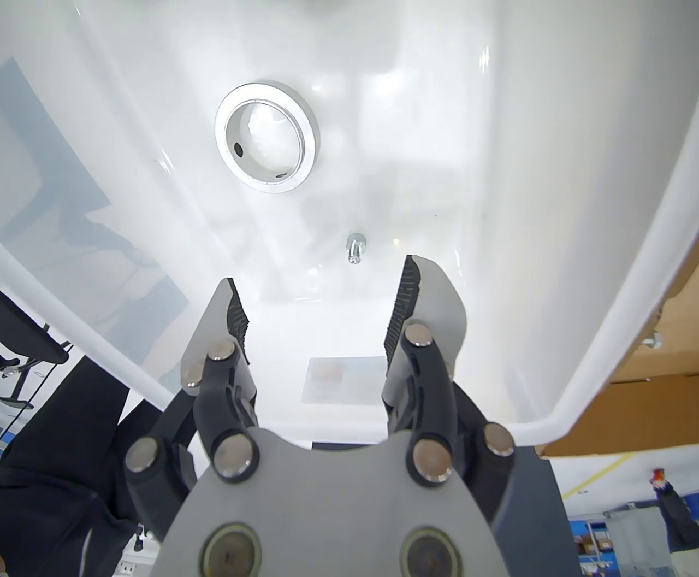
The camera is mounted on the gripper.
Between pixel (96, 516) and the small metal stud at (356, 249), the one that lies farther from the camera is pixel (96, 516).
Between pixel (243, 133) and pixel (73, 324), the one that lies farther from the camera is pixel (243, 133).
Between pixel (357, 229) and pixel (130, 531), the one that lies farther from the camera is pixel (130, 531).
